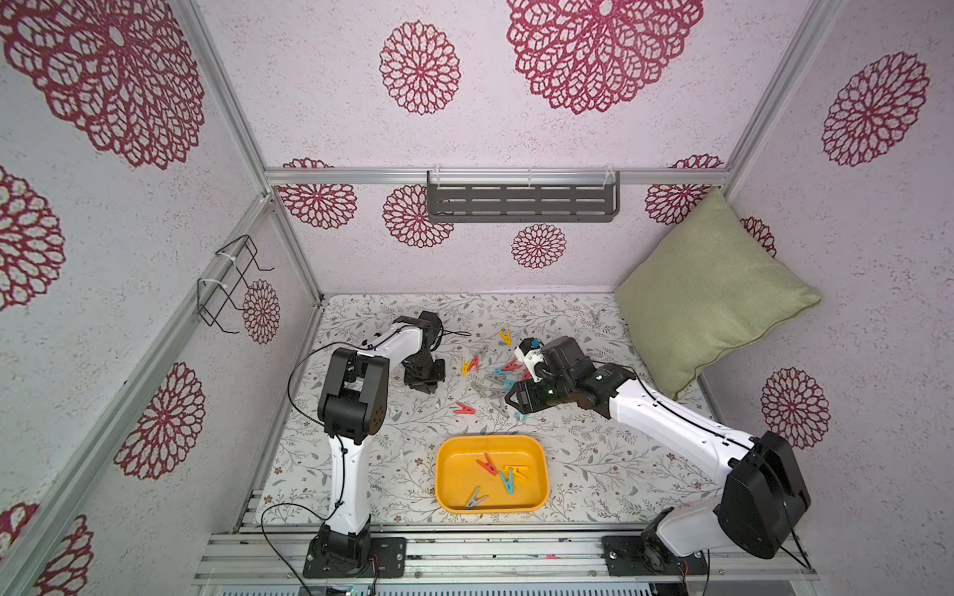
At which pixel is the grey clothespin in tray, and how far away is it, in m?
(475, 501), 0.817 m
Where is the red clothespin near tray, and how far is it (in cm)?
(466, 409), 96.7 cm
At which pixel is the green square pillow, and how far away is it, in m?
(709, 287), 0.873 m
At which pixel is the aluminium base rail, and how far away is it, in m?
(467, 558), 0.767 m
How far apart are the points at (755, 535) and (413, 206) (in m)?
0.980
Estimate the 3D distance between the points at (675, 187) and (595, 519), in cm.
87.3
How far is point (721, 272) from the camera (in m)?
0.852
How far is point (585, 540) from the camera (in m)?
0.789
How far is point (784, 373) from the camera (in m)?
0.819
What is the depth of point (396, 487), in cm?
85.1
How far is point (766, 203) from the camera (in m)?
0.868
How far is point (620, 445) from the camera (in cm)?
91.3
